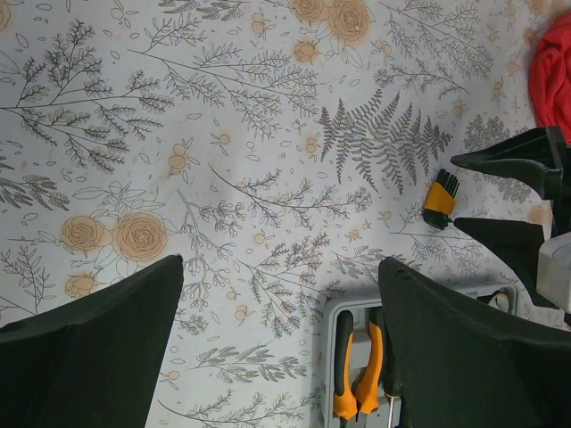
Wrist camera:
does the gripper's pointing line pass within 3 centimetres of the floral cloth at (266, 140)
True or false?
false
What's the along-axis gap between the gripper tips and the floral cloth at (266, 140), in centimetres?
16.1 centimetres
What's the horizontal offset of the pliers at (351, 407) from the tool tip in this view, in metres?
right: 0.065 metres
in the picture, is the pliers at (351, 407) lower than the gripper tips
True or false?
true
